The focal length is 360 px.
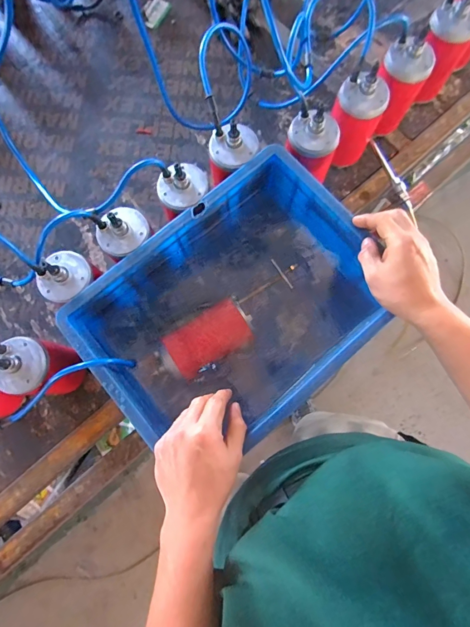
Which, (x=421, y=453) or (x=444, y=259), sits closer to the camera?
(x=421, y=453)

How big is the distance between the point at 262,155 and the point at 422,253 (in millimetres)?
257

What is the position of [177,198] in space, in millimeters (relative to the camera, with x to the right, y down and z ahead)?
(-82, -162, 507)

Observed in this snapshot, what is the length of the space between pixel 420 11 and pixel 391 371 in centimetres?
104.7

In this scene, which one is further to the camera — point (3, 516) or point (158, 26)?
point (158, 26)

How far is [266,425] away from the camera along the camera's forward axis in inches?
17.54

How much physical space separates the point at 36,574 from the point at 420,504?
1442 millimetres

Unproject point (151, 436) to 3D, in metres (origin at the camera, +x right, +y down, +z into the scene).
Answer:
(-0.104, 0.152, 0.445)

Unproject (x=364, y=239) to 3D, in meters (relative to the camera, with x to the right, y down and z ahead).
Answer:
(0.175, -0.100, 0.487)

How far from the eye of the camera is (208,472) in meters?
0.38

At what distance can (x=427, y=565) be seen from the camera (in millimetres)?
222

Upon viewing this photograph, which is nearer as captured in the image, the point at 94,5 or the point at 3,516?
the point at 3,516

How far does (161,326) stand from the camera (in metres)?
0.57

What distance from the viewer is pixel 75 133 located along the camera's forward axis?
0.69 meters

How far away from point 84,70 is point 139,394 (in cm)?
65.1

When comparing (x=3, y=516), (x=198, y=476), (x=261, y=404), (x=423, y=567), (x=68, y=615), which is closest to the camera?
(x=423, y=567)

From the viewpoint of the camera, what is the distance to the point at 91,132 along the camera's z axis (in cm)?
68.8

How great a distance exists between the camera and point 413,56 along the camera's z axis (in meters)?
0.54

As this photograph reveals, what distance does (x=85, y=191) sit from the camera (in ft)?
2.19

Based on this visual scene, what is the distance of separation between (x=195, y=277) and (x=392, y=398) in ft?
3.48

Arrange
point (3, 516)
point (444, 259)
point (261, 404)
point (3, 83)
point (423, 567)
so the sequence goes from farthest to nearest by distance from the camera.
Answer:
point (444, 259) > point (3, 83) > point (3, 516) > point (261, 404) > point (423, 567)

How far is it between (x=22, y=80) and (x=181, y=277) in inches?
20.69

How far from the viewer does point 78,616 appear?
119.4 centimetres
